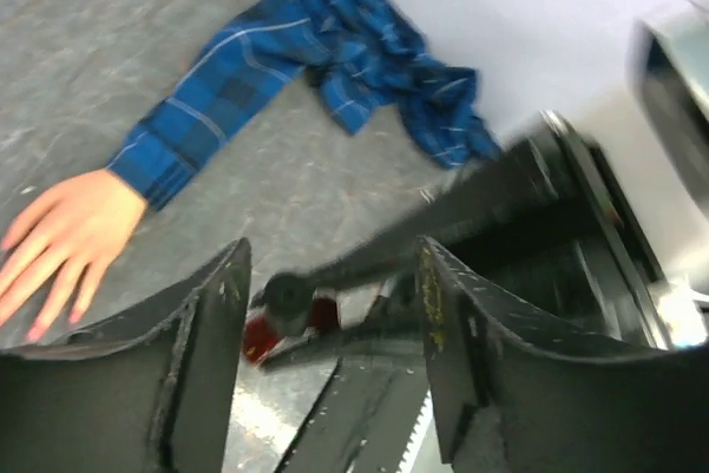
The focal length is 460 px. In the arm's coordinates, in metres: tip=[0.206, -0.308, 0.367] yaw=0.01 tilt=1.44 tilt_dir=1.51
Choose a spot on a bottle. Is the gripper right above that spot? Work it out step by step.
Bottle: pixel (263, 335)
Spot straight below the gripper: (154, 388)
Offset right in the picture ≈ -0.009 m, ignoring height (the point only appears right of the landing spot because of the viewpoint)
Offset up in the picture ≈ -0.021 m, ignoring height (the point only appears above the landing spot because of the viewpoint)
Picture right, in the arm's axes = (cos(yaw), sin(yaw)) = (cos(0.01), sin(0.01)) = (1.000, 0.010)
Picture up, in the arm's axes = (-sin(yaw), cos(yaw)) = (-0.010, 1.000)
Move = offset right × picture right + offset up × picture up = -0.009 × (1.000, 0.010) + (-0.021) × (-0.010, 1.000) = (-0.009, -0.021) m
New position = tip + move = (0.206, -0.308) + (-0.009, -0.021) = (0.197, -0.329) m
Length of the move = √((-0.009)² + (-0.021)²) = 0.023 m
Lined up (within 0.02 m)? 0.023 ≥ 0.02, so no
